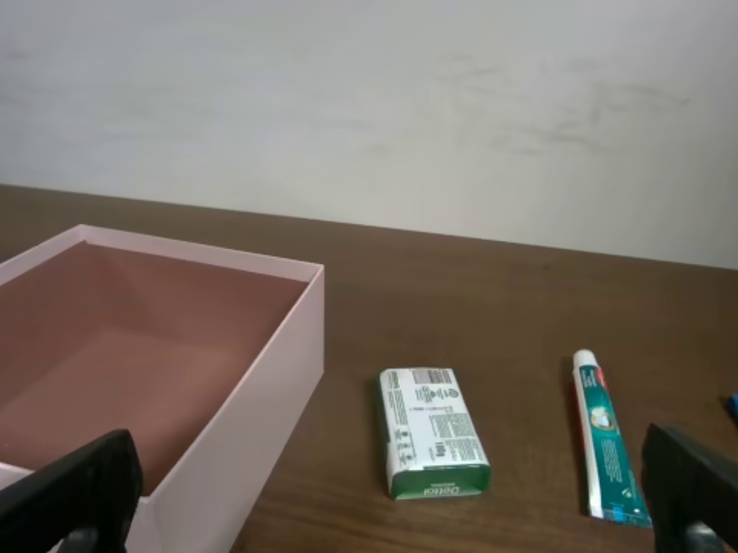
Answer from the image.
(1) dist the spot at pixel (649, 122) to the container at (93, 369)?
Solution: 583 mm.
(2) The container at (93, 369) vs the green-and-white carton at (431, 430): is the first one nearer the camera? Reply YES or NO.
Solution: NO.
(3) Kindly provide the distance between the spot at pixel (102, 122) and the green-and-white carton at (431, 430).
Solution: 583 mm.
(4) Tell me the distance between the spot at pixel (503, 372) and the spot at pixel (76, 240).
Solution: 338 mm.
